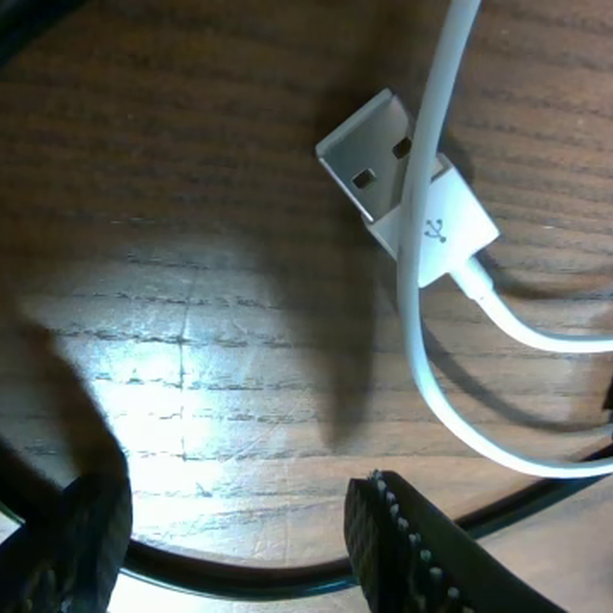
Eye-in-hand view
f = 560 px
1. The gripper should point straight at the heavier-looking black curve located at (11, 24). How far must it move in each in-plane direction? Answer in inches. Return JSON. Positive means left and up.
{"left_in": 1, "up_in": 3}
